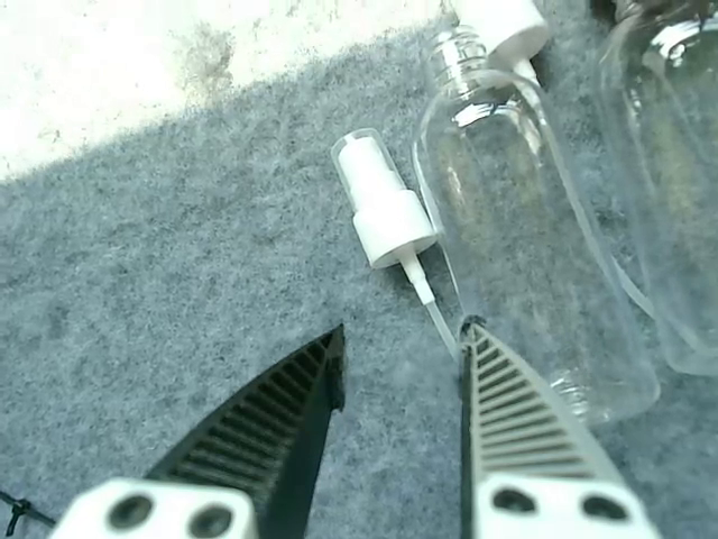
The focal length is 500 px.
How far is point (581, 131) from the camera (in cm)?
15.8
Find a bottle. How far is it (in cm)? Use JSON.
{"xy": [524, 252], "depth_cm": 16.0}
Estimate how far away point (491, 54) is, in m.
0.150
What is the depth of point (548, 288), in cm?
15.8
